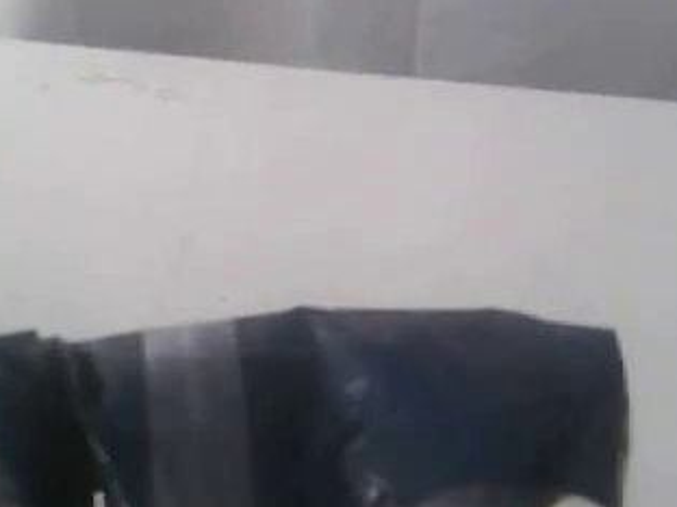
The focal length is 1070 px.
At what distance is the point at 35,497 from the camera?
0.318 ft

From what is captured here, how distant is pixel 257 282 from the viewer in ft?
1.803

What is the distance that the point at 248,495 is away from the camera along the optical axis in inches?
3.76

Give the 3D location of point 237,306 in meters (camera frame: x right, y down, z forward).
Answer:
(-0.051, 0.027, 0.539)

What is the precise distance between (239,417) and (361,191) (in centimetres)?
50.2

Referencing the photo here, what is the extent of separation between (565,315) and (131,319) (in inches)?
8.52

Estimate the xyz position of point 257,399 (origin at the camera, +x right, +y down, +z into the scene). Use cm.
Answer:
(-0.8, 1.4, 9.9)

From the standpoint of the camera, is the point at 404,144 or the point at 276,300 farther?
the point at 404,144

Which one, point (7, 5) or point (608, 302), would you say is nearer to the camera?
point (608, 302)

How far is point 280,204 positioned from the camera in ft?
1.927

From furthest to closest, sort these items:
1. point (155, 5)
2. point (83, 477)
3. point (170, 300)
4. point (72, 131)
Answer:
point (155, 5)
point (72, 131)
point (170, 300)
point (83, 477)

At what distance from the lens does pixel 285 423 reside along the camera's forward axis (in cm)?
9.8

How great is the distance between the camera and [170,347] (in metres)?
0.100

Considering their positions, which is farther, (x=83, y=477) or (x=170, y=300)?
(x=170, y=300)

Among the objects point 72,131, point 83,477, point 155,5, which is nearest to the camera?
point 83,477

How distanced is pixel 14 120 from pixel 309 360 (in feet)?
1.830

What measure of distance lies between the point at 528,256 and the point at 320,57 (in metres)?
0.246

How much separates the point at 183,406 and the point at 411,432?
2.1cm

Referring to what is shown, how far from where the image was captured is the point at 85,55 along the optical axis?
660mm

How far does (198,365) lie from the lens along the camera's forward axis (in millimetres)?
99

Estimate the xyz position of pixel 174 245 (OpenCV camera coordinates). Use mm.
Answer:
(-87, -4, 562)

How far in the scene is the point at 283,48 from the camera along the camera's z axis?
0.741 m
